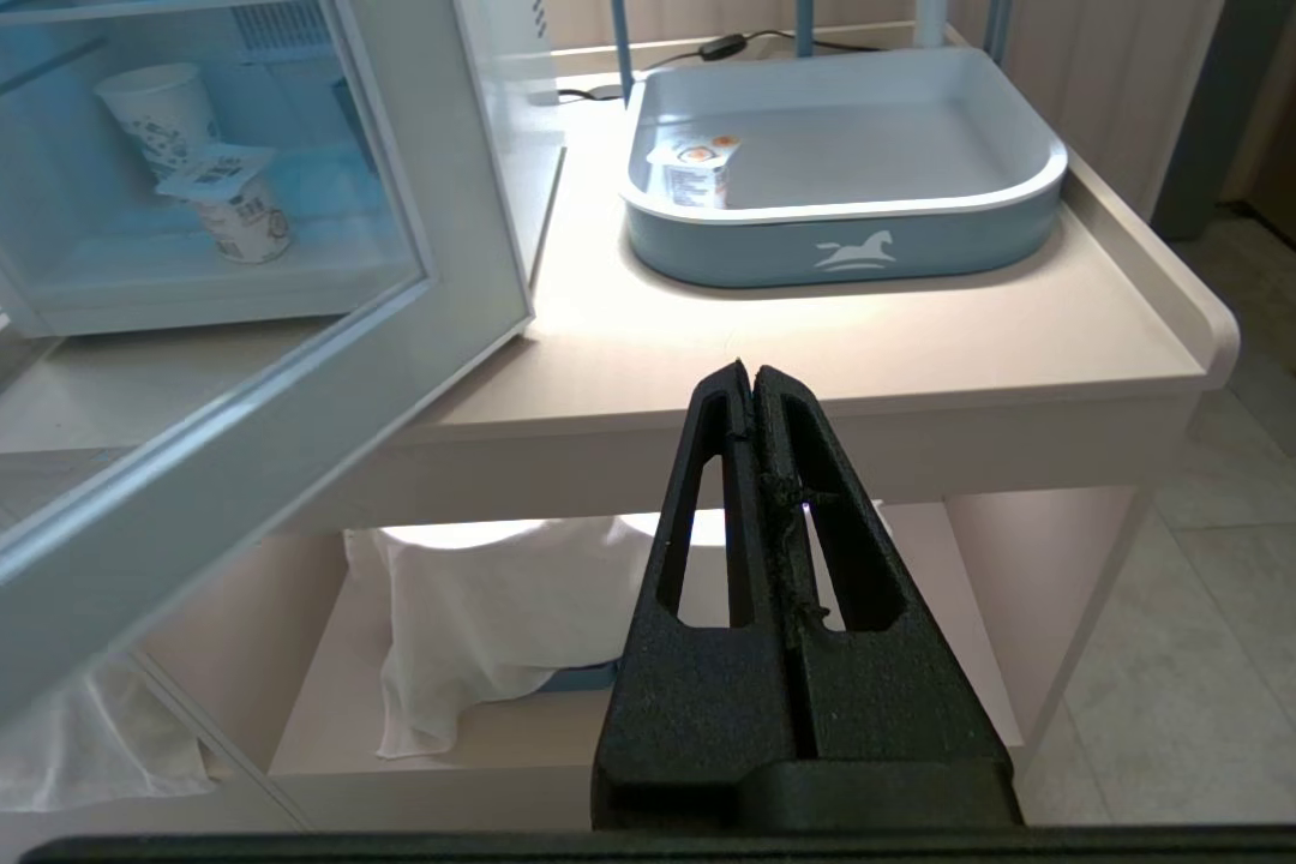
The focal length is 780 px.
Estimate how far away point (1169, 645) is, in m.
1.28
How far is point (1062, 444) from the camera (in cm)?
49.6
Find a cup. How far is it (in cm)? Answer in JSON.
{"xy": [159, 97], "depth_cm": 58.1}
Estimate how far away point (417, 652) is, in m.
0.81
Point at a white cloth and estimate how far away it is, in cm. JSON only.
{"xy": [100, 748], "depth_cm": 83.2}
